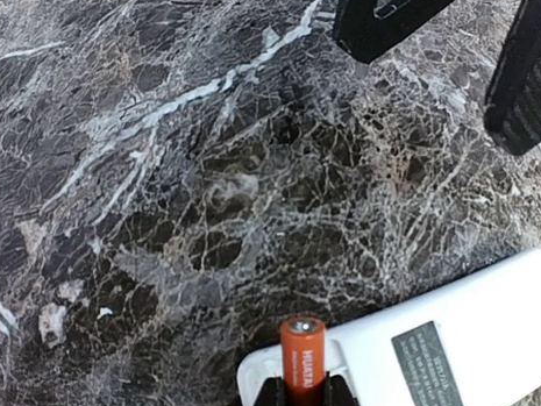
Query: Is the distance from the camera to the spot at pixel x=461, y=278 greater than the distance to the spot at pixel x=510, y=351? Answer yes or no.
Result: Yes
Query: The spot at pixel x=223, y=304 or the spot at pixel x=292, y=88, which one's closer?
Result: The spot at pixel x=223, y=304
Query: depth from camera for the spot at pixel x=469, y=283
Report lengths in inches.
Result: 5.2 in
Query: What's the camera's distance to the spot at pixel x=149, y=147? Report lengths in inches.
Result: 6.2 in
